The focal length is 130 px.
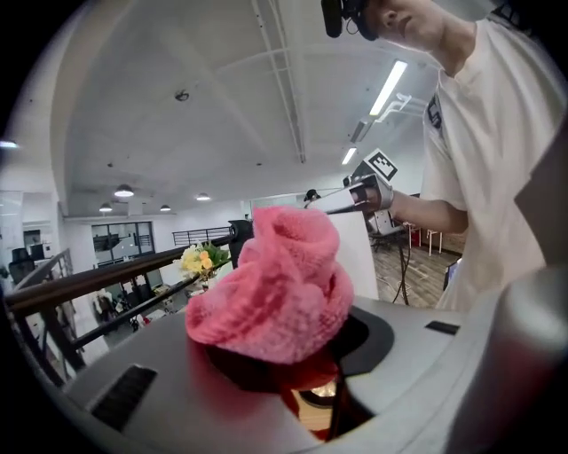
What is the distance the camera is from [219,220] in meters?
5.529

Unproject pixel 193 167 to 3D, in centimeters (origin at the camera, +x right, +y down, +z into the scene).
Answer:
(-345.8, -196.2, 375.6)

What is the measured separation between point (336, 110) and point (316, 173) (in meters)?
2.674

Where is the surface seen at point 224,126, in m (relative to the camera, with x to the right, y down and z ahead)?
(-1.591, -2.272, 2.490)

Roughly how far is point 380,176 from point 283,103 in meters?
3.105

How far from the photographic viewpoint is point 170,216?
5.459 metres

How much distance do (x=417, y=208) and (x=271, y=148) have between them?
14.467 feet

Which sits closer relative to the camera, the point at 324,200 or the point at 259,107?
the point at 324,200

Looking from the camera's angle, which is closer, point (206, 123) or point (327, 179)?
point (206, 123)

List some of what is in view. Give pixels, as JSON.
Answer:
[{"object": "cloth", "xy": [275, 285]}, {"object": "lamp", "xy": [364, 258]}]

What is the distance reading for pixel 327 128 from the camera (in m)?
3.004

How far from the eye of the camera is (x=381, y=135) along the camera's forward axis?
2.922m

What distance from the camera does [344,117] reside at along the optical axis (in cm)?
255.8

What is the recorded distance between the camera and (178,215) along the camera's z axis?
5.495 m

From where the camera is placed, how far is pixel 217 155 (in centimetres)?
357.1

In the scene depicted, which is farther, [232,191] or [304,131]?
[232,191]

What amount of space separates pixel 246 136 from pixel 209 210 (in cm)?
395.7

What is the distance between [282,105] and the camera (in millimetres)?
2237
